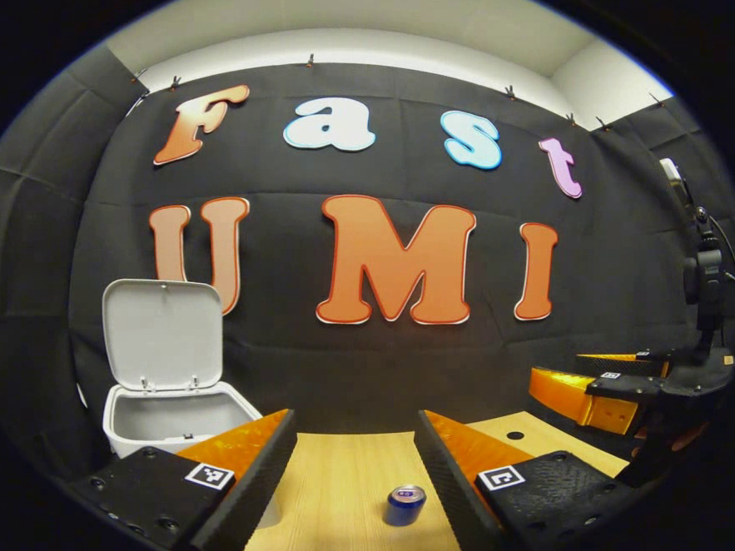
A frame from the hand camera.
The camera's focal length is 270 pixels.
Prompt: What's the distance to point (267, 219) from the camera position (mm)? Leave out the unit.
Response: 600

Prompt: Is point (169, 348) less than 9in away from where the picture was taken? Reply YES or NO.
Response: NO

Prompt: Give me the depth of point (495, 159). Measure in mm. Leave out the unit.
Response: 661

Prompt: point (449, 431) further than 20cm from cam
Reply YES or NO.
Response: NO

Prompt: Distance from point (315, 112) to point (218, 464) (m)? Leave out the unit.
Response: 0.869

